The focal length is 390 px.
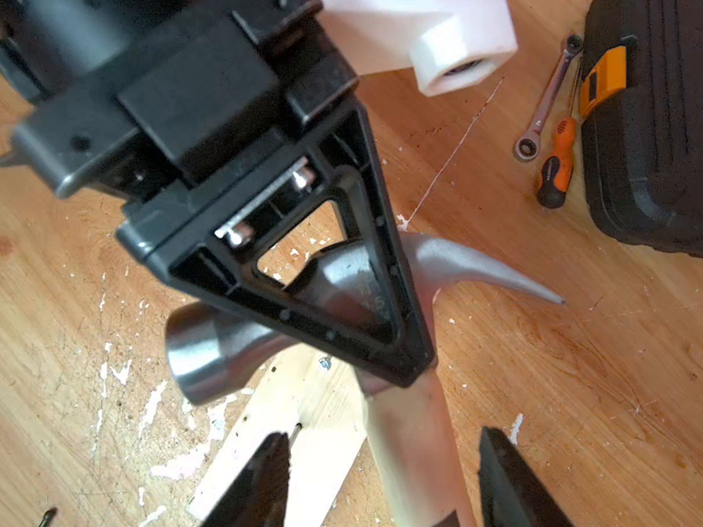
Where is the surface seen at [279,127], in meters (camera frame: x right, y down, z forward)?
(-0.019, -0.035, 0.105)

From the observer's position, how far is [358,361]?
12.3 centimetres

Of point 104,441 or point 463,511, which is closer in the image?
point 463,511

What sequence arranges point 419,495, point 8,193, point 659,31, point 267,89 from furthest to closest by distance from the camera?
point 8,193
point 659,31
point 419,495
point 267,89

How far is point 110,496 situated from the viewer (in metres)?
0.297

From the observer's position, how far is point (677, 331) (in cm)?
31.1

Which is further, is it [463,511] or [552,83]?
[552,83]

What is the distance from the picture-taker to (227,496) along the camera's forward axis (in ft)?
0.255

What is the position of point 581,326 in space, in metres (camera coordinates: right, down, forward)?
(0.195, 0.049, 0.313)

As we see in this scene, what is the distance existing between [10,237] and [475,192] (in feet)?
1.240

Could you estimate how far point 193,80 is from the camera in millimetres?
89

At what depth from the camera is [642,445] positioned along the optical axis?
0.298m

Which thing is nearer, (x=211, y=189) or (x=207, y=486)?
(x=211, y=189)

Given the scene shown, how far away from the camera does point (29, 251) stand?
12.78 inches

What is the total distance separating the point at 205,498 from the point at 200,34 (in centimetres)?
29.6

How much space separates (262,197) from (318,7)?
50 millimetres

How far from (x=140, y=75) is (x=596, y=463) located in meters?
0.368

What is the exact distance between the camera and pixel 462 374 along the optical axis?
307 mm

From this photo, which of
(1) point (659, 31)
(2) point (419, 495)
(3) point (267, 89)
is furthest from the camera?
(1) point (659, 31)

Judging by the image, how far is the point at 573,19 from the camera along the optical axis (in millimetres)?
356

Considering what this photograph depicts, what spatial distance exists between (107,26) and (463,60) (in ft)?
0.346

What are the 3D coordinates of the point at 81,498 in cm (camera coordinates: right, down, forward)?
(-18.5, 15.0, 29.7)

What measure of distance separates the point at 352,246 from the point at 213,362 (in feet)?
0.177
